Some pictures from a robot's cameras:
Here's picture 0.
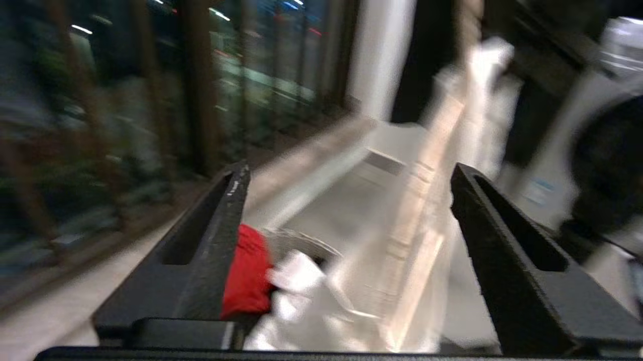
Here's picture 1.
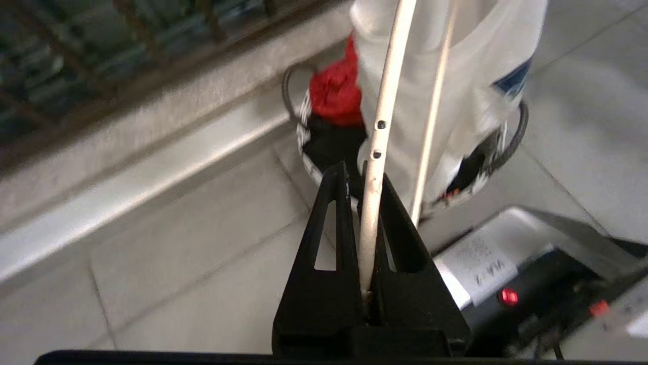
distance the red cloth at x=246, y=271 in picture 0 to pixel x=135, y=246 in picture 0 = 31 cm
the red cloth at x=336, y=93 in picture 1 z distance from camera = 61 cm
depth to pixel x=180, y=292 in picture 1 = 81 cm
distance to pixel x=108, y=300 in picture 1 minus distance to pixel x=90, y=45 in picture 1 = 21 cm
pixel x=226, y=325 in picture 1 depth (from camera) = 76 cm
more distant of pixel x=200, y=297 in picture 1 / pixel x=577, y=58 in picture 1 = pixel x=577, y=58 in picture 1
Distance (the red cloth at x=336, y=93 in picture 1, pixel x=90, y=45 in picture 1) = 47 cm
